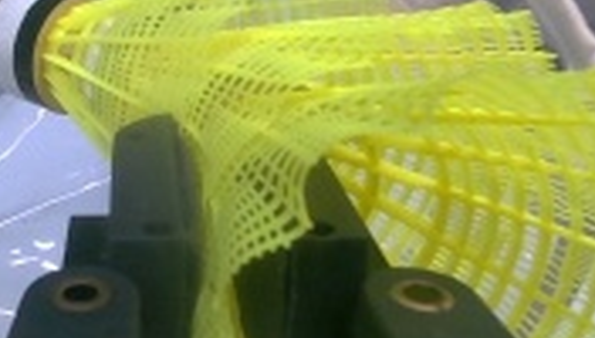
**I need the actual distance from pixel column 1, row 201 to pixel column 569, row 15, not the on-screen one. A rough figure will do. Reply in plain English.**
Best guess: 30 cm.

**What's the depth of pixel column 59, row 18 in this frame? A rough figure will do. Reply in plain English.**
Roughly 17 cm.

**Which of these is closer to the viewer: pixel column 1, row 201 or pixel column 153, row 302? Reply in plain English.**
Closer: pixel column 153, row 302

